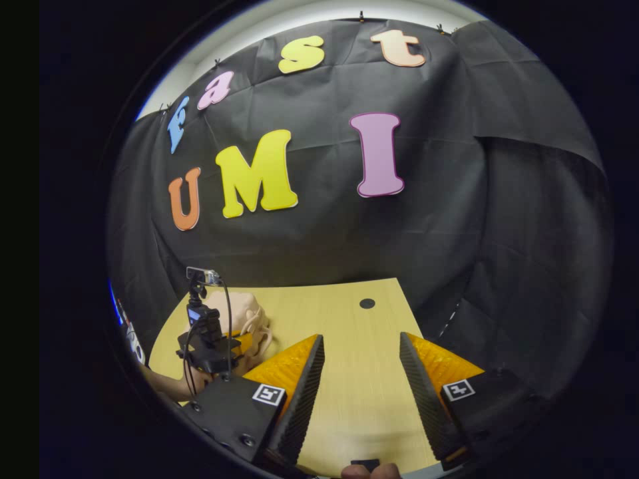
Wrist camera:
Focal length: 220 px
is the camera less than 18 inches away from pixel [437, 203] Nope
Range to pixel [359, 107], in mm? 607
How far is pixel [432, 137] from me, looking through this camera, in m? 0.651
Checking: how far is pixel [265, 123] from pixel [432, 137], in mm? 603
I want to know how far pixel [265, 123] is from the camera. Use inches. 26.5
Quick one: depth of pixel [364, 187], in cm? 70.7
